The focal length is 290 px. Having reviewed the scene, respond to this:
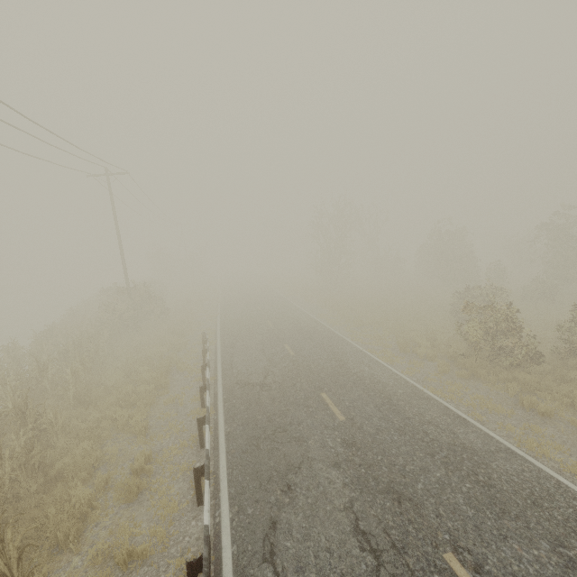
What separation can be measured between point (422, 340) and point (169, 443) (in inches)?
467

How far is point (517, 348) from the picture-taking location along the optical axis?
11.3m

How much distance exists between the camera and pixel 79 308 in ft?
91.7

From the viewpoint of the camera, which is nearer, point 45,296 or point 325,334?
point 325,334

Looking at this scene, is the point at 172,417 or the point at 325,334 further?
the point at 325,334

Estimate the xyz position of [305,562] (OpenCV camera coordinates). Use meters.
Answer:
(0.29, 4.73, 4.98)

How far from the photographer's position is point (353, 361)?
13391 millimetres

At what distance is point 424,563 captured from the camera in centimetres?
479

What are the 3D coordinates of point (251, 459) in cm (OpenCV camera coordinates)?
(-98, 448, 756)

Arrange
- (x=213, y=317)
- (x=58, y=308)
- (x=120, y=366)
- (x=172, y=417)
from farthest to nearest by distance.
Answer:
(x=58, y=308) → (x=213, y=317) → (x=120, y=366) → (x=172, y=417)

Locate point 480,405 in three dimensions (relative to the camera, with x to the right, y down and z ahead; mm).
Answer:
(6360, 3876, 9578)

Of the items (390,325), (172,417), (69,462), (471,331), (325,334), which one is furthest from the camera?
(390,325)

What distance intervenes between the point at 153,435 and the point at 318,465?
215 inches

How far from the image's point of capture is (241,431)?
28.8 ft

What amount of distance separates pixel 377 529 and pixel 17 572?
6.23 m

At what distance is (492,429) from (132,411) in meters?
11.4

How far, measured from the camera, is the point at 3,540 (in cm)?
470

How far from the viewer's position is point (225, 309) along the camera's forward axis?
2741 centimetres

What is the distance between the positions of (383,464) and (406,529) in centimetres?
161

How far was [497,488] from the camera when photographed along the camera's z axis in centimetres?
618

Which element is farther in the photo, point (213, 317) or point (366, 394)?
point (213, 317)
